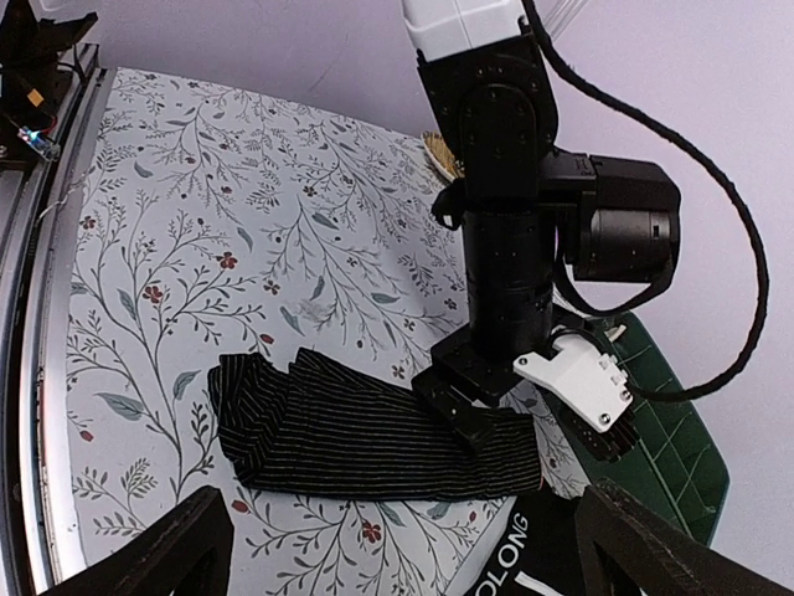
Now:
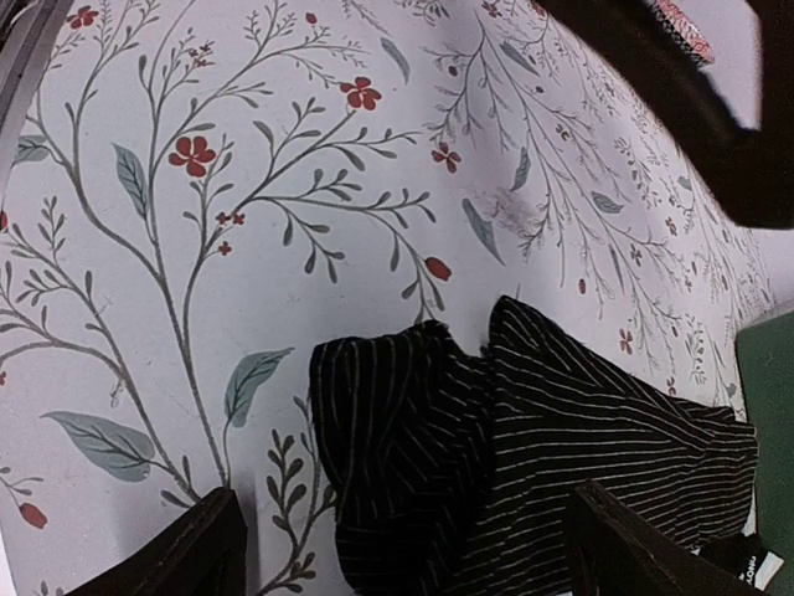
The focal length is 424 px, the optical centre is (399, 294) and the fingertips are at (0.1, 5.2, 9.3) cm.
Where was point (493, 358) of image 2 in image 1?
[291, 371]
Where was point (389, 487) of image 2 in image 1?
[241, 416]
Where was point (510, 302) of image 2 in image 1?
[303, 349]
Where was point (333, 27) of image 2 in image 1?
[212, 225]
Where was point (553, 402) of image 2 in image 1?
[329, 391]
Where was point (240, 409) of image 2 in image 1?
[179, 393]
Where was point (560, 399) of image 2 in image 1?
[333, 390]
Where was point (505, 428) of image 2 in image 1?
[295, 396]
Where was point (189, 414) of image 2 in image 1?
[158, 394]
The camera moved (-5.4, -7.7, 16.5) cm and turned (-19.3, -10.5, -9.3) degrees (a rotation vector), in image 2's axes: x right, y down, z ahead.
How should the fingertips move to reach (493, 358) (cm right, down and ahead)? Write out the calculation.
Same point in image 1: (291, 371)
Lens distortion: small
Without the rotation = (291, 371) rotated by (19.3, 10.5, 9.3) degrees = (372, 215)
Parallax in y = 215 - 358 = -143 px
Pixels from centre = 215 - 294 = -79 px
Depth = (focal length * move down - pixels from centre * move ahead) / parallax = (424 * (-7.7) - (-79) * 16.5) / (-143) = (-3264.8 - (-1303.5)) / (-143) = -1961.3 / (-143) = 13.7 cm
Right of the camera = (x - centre x) * depth / focal length = (493 - 399) * 13.7 / 424 = 3.0 cm
Down from the camera = (y - centre y) * depth / focal length = (358 - 294) * 13.7 / 424 = 2.1 cm
From the fingertips = (right, down, depth) - fingertips = (3.0, 2.1, 13.7) - (0.1, 5.2, 9.3) = (2.9, -3.1, 4.4) cm
Would closing now pinch that exact spot? no
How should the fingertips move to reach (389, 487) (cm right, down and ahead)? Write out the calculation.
Same point in image 1: (241, 416)
Lens distortion: significant, but it mostly cancels in the depth
Without the rotation = (241, 416) rotated by (19.3, 10.5, 9.3) degrees = (323, 249)
Parallax in y = 249 - 487 = -238 px
Pixels from centre = 249 - 294 = -45 px
Depth = (focal length * move down - pixels from centre * move ahead) / parallax = (424 * (-7.7) - (-45) * 16.5) / (-238) = (-3264.8 - (-742.5)) / (-238) = -2522.3 / (-238) = 10.6 cm
Right of the camera ~ -0.3 cm
Down from the camera ~ 5.2 cm
From the fingertips = (right, down, depth) - fingertips = (-0.3, 5.2, 10.6) - (0.1, 5.2, 9.3) = (-0.4, 0.0, 1.3) cm
Would closing now pinch that exact spot? maybe
